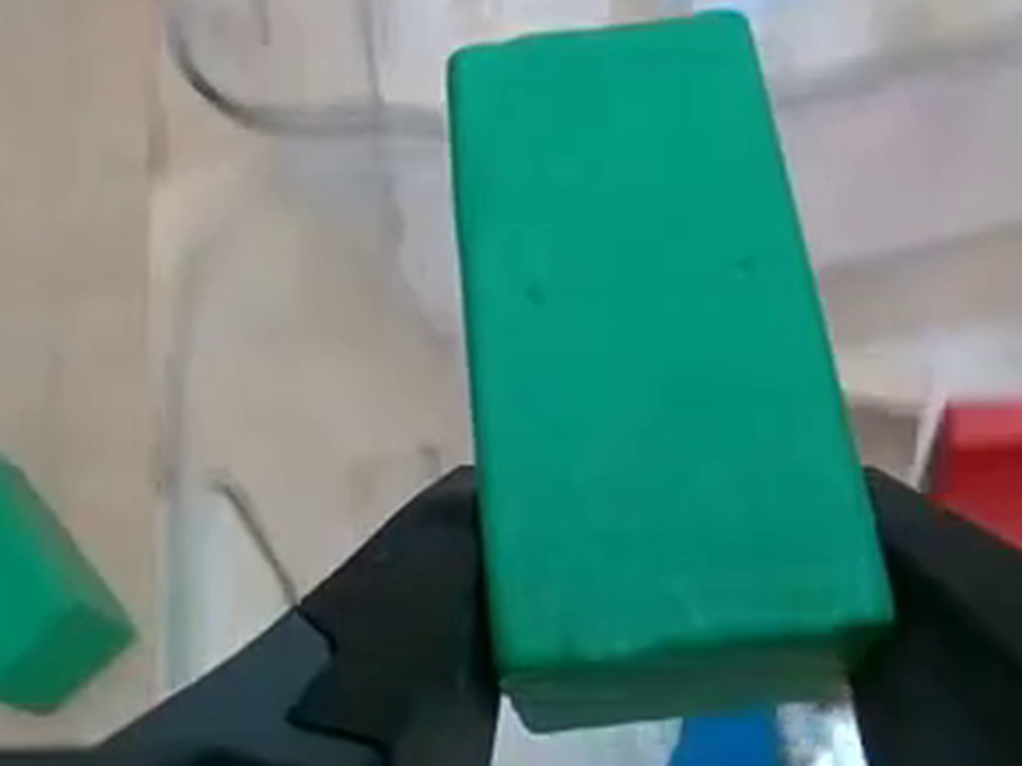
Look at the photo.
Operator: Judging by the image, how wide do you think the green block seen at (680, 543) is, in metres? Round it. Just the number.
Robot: 0.03
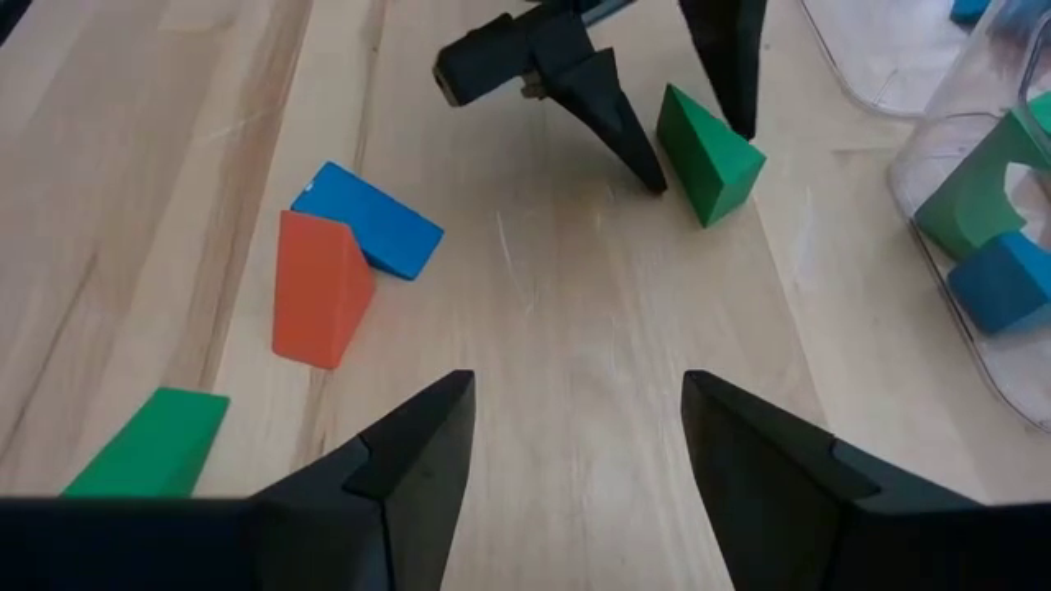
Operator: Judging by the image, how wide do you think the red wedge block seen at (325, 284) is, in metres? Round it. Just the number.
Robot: 0.04
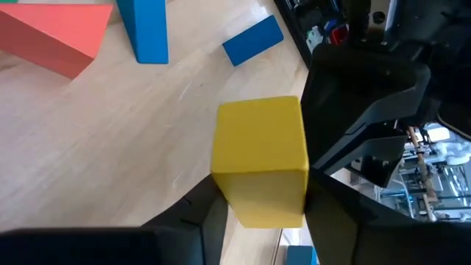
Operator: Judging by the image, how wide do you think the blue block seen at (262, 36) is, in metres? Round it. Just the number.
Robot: 0.03
